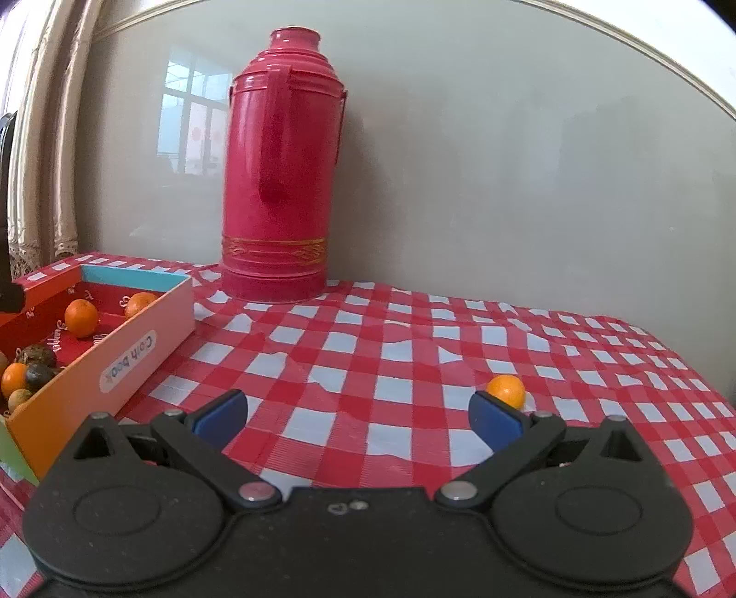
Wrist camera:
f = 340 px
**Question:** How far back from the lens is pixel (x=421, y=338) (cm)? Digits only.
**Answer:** 35.0

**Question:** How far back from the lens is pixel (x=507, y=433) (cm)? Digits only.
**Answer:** 9.7

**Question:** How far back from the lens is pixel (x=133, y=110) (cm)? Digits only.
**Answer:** 47.6

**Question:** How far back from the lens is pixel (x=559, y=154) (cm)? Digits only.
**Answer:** 42.2

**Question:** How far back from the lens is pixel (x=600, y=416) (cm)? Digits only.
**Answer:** 24.1

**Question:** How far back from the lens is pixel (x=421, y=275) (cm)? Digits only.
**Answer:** 51.9

